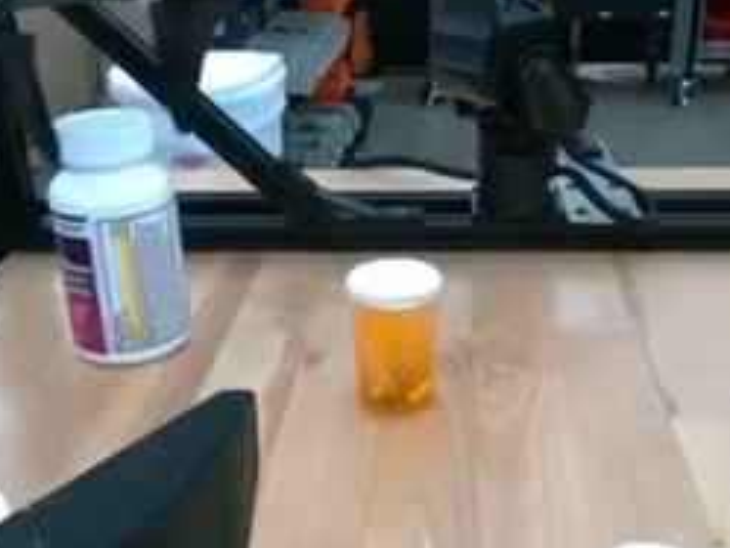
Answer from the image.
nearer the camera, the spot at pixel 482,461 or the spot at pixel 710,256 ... the spot at pixel 482,461
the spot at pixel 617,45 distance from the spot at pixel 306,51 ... 190.6 cm
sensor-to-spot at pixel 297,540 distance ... 38.1 cm
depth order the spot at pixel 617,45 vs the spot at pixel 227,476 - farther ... the spot at pixel 617,45
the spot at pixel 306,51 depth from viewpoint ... 285.7 cm
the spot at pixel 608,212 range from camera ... 64.8 cm
